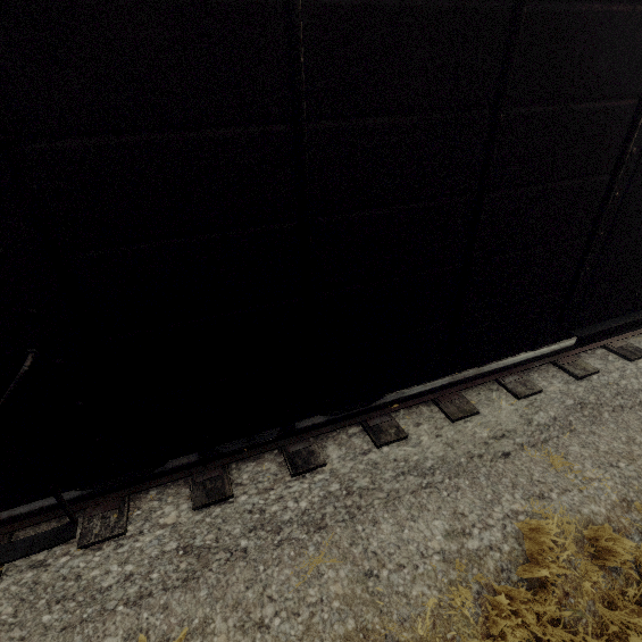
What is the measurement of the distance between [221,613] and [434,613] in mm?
1787

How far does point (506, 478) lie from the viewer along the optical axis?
3.98 m

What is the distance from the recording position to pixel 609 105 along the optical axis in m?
2.72

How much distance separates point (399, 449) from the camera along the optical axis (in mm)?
4152

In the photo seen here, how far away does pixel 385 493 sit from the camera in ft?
12.4

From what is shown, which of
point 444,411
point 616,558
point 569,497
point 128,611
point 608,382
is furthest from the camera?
point 608,382

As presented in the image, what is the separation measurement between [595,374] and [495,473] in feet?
8.02

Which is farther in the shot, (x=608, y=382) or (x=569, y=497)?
(x=608, y=382)

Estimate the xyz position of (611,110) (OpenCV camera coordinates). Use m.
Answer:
(2.08, -1.50, 2.75)

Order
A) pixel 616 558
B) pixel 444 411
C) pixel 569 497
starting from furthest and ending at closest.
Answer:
pixel 444 411, pixel 569 497, pixel 616 558

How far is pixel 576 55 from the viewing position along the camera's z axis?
243 cm

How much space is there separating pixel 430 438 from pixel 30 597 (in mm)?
4108

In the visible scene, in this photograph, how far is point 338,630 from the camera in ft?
9.31

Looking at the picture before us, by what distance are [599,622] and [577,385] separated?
9.05 ft

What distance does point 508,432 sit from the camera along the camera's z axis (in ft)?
14.5

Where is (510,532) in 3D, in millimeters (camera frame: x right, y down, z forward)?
(1813, 2038, 3480)

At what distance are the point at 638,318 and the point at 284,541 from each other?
4392mm

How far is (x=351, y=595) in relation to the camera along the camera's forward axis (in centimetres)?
302

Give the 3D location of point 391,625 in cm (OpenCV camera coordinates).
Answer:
(57, 249, 290)

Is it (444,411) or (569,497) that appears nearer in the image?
(569,497)

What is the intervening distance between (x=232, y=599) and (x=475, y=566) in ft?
7.12

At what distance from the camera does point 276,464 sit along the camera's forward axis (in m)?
4.00

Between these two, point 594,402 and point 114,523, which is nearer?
point 114,523
